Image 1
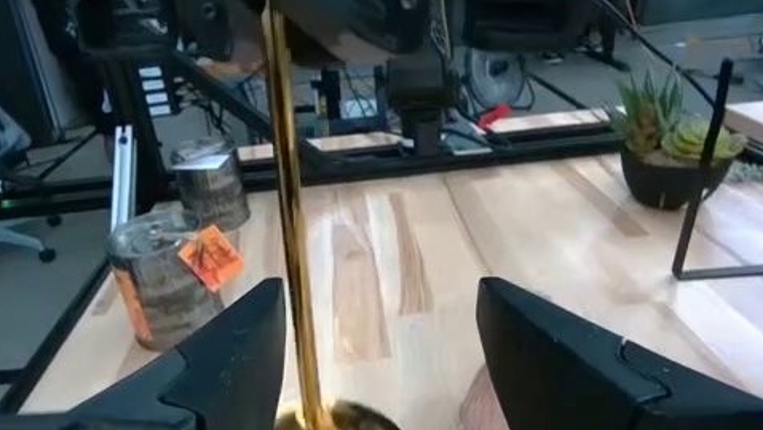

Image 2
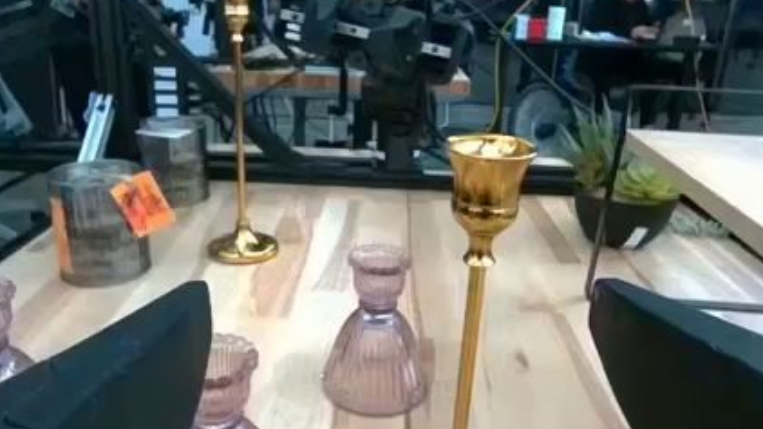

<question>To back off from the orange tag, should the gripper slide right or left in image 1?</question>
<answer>right</answer>
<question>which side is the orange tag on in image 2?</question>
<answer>left</answer>
